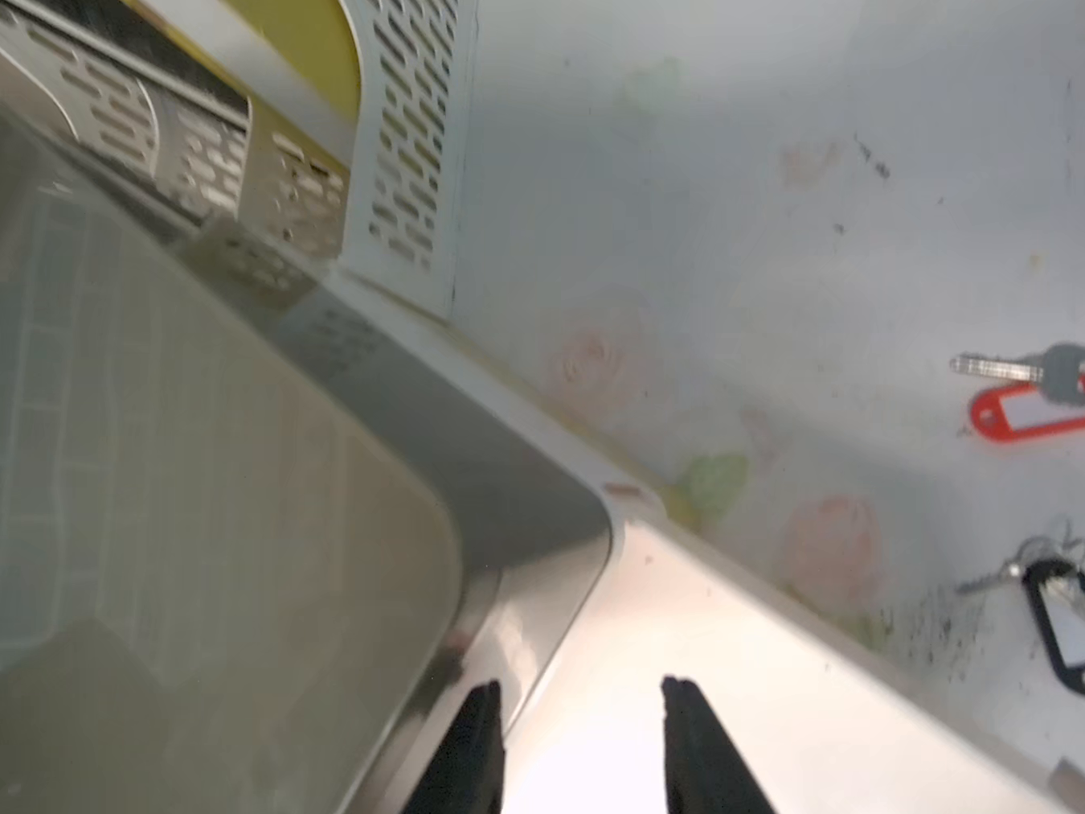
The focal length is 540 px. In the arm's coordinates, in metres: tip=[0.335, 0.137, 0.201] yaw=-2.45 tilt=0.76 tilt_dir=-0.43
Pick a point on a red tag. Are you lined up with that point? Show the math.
Red tag: pixel (1031, 400)
Going straight down, the gripper lands at: (717, 585)
Gap right in the picture ≈ 0.135 m
Gap up in the picture ≈ 0.077 m
Picture right, in the arm's axes = (cos(yaw), sin(yaw)) = (cos(-2.45), sin(-2.45)) = (-0.770, -0.638)
Picture up, in the arm's axes = (-sin(yaw), cos(yaw)) = (0.638, -0.770)
Move = gap right * picture right + gap up * picture up = 0.135 * (-0.770, -0.638) + 0.077 * (0.638, -0.770) = (-0.055, -0.145) m
New position = tip + move = (0.335, 0.137) + (-0.055, -0.145) = (0.280, -0.008) m
Length of the move = sqrt((-0.055)^2 + (-0.145)^2) = 0.155 m
Lined up (within 0.02 m)? 0.155 >= 0.02, so no
